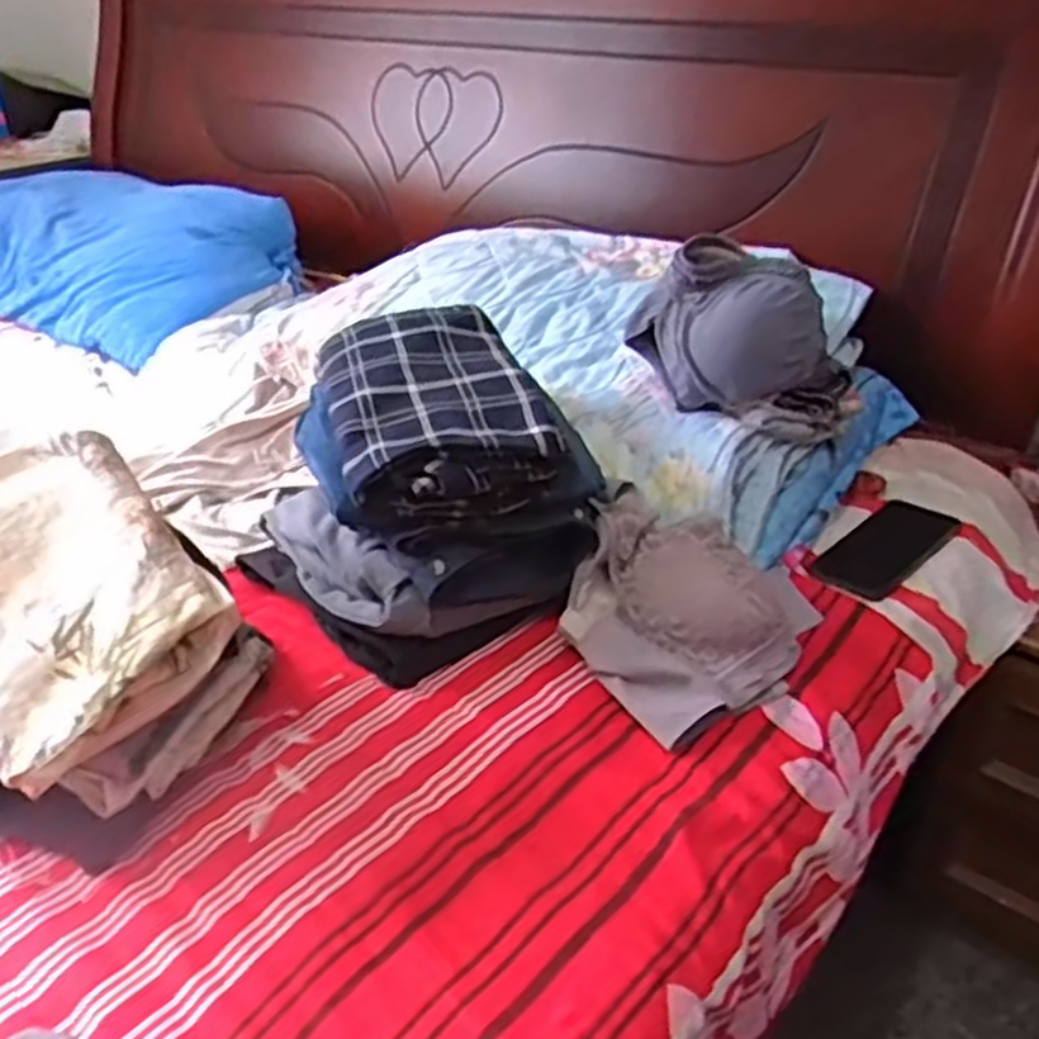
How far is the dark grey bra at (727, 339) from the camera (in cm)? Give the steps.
Edges: (626, 327), (860, 403)
Actual size ≈ 23.6 cm
Size in pixels = sqrt((860 - 626)^2 + (403 - 327)^2) = 246 px
Focal length ≈ 940 px
Depth = focal length * actual size / size in pixels = 940 * 23.6 / 246 = 90.2 cm
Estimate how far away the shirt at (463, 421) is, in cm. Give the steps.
Edges: (318, 421), (561, 421)
Actual size ≈ 21.5 cm
Size in pixels = 561 - 318 = 243 px
Depth = focal length * actual size / size in pixels = 940 * 21.5 / 243 = 83.2 cm
